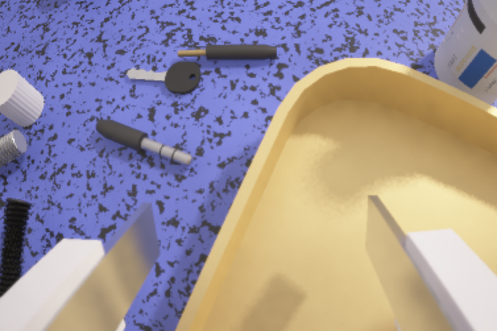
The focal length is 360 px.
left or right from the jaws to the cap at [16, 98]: left
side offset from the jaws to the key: left 5 cm
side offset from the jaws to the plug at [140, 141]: left 6 cm
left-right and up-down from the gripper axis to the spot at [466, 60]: right 11 cm, then up 7 cm
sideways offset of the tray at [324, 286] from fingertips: right 3 cm
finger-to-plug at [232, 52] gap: 11 cm
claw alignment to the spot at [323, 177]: right 3 cm, then up 1 cm
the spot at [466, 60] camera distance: 17 cm
